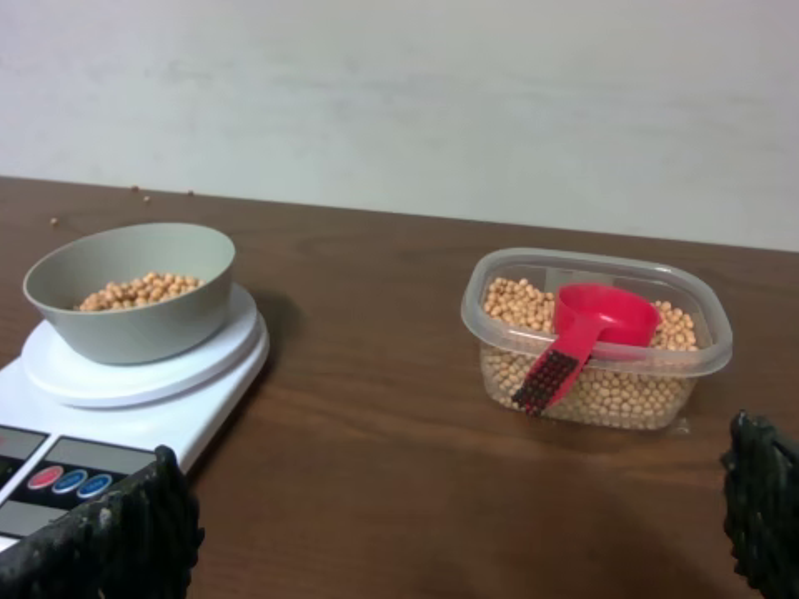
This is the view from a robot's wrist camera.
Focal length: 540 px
**Question:** Is the target, the bowl located at (143, 333), left or right of where the fingers are?
**Answer:** left

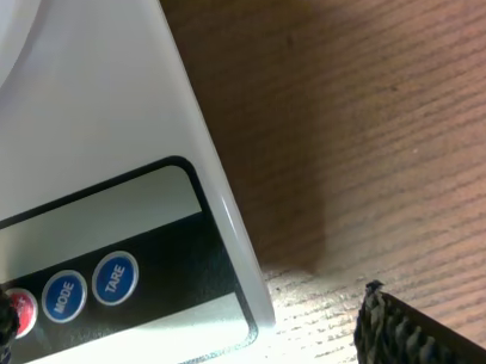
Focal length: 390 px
**Question:** Is the target, the red button, left or right of where the fingers are?
**Answer:** left

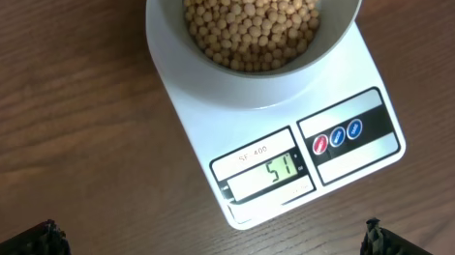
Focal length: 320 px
**Question:** Is the target, the scale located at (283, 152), left or right of where the fingers are?
**Answer:** right

